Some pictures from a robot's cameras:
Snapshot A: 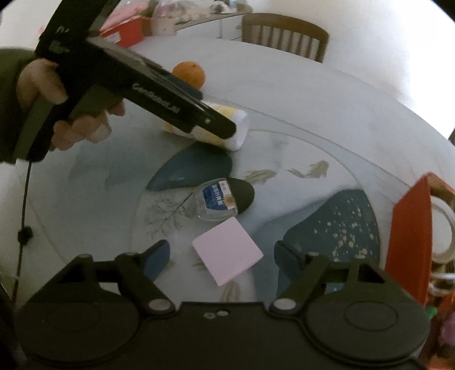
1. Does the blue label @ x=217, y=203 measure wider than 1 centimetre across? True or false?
true
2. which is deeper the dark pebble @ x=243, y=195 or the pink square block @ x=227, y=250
the dark pebble
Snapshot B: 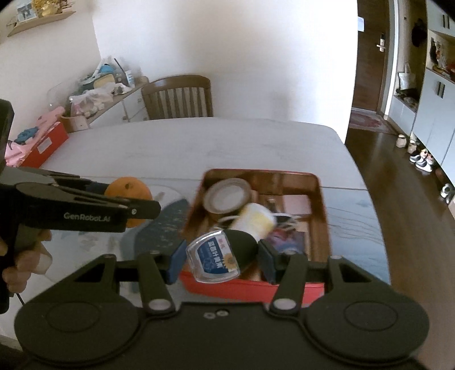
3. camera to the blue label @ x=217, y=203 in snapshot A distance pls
17.6 centimetres
